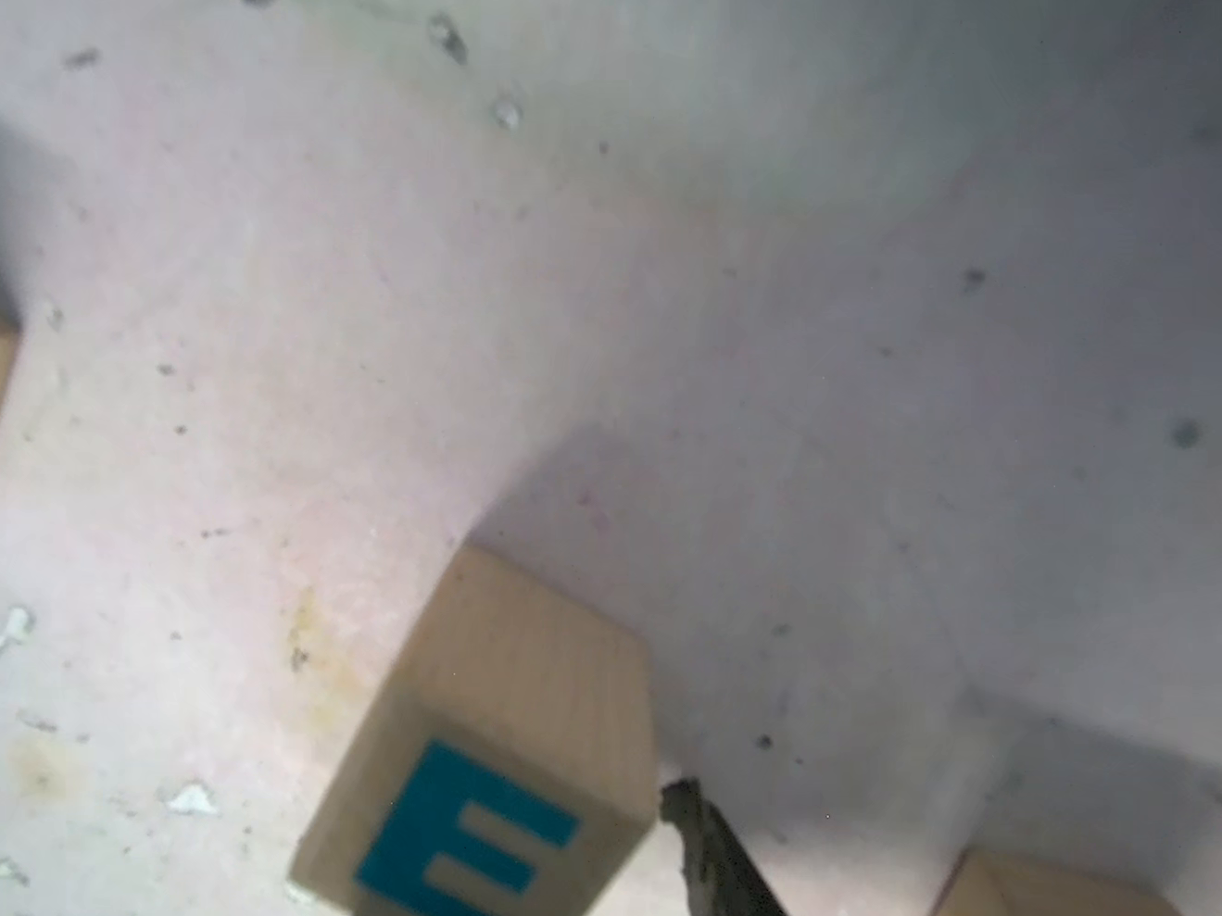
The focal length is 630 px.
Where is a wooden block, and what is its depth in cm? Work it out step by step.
Position in the image: (487, 810)
Endpoints: (370, 706), (631, 851)
Span in pixels = √((631 − 370)² + (851 − 706)²) = 299 px
Physical span ≈ 2.8 cm
Distance = focal length × physical span / span in pixels = 630 × 2.8 / 299 = 5.9 cm
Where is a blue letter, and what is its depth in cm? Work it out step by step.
Position in the image: (420, 834)
Endpoints: (393, 808), (528, 883)
Span in pixels = √((528 − 393)² + (883 − 808)²) = 154 px
Physical span ≈ 1.5 cm
Distance = focal length × physical span / span in pixels = 630 × 1.5 / 154 = 6.1 cm
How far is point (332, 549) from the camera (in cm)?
8.4
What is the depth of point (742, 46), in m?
0.063
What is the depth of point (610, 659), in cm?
7.5
